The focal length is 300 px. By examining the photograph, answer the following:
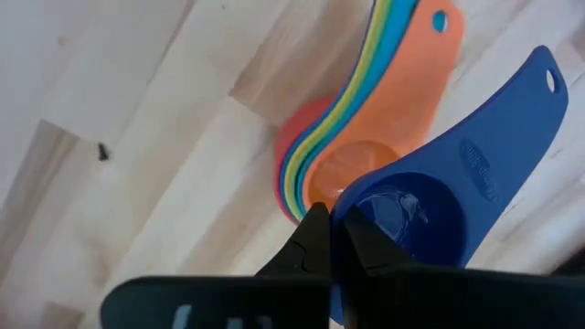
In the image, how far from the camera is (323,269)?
0.201 ft

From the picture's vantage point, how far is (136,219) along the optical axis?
0.732ft

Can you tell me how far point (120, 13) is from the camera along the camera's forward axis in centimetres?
16.5

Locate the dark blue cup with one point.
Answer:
[430, 196]

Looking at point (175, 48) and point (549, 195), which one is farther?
point (549, 195)

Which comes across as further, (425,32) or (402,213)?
(425,32)

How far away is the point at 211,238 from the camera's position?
24.1 cm

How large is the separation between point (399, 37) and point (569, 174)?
0.841 ft

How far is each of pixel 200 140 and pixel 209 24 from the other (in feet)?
0.243

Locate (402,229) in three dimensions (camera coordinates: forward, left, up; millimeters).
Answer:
(120, -42, -26)

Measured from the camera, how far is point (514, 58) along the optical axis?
0.216 metres

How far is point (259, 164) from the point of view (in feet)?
0.721

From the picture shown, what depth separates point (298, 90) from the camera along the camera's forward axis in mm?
200

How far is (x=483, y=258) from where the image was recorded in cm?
30.8

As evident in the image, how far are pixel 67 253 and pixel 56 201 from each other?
4.7cm

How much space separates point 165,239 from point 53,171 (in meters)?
0.089

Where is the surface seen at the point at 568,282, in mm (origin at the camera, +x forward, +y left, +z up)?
(35, -32, -14)

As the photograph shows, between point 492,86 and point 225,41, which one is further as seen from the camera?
point 492,86
